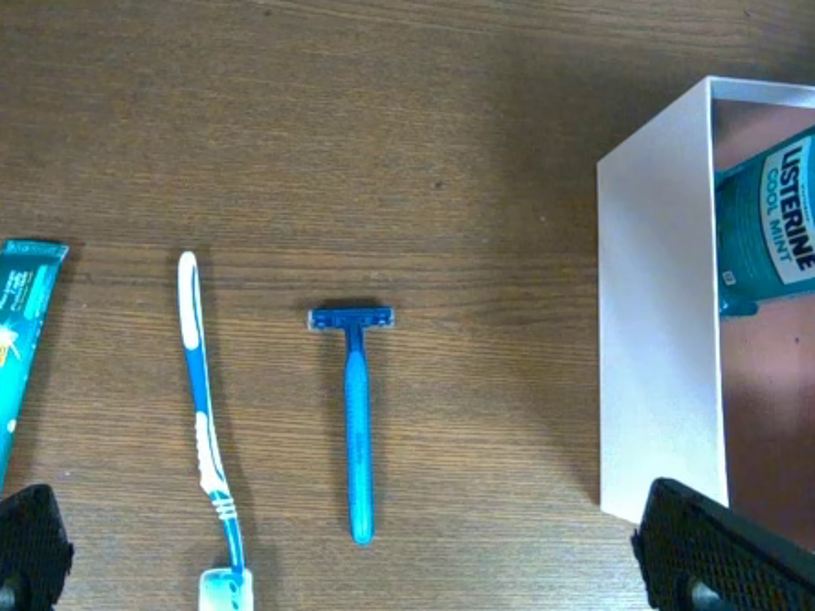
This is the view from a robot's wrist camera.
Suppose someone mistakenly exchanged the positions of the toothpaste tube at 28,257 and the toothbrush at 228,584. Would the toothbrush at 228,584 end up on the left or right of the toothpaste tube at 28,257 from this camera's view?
left
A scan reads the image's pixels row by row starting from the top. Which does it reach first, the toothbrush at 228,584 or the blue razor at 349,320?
the blue razor
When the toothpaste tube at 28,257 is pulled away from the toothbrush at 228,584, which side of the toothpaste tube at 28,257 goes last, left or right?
right
